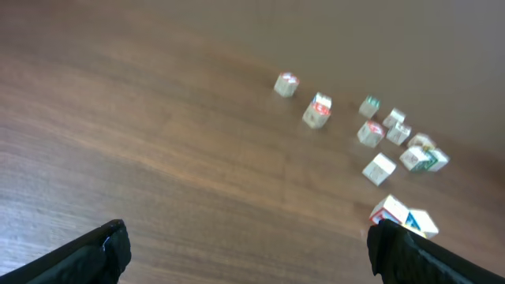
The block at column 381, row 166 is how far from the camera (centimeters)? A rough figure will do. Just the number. 37
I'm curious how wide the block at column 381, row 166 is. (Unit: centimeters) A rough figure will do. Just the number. 4
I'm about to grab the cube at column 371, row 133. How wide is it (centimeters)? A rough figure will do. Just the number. 4
